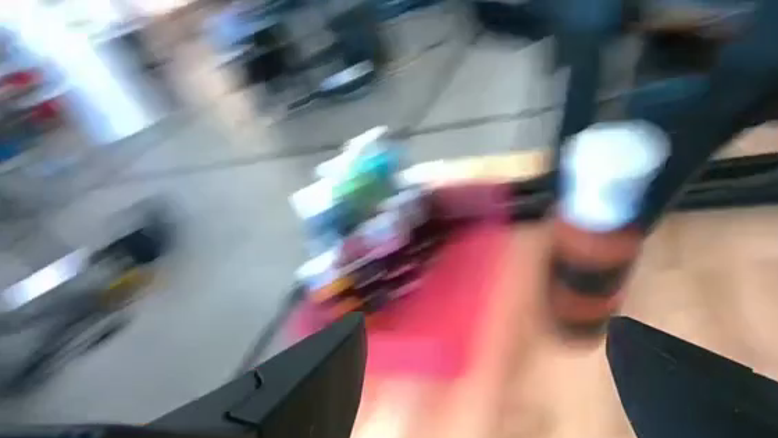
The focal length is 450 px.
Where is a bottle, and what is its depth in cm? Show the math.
Position in the image: (617, 152)
Endpoints: (554, 212), (642, 238)
Apparent span = sqrt((642 - 554)**2 + (238 - 212)**2) = 92 px
Physical span ~ 2.8 cm
Depth = focal length * physical span / apparent span = 450 * 2.8 / 92 = 13.7 cm
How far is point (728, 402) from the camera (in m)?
0.07
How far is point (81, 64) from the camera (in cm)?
460.2
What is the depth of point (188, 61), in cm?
506.4
